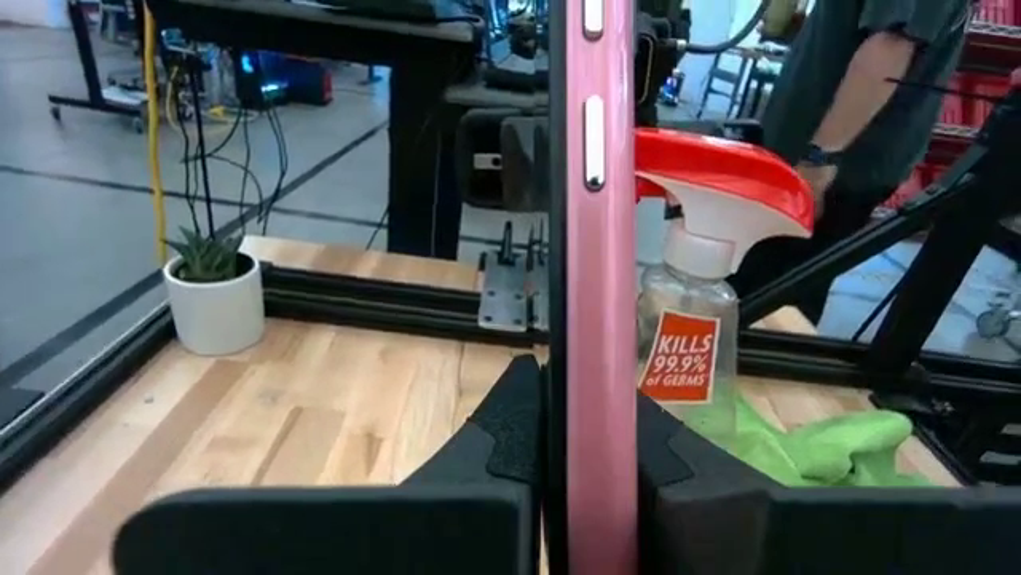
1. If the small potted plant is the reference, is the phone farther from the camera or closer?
Closer.
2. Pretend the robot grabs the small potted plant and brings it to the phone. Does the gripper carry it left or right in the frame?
Right.
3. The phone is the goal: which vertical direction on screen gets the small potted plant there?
Down.
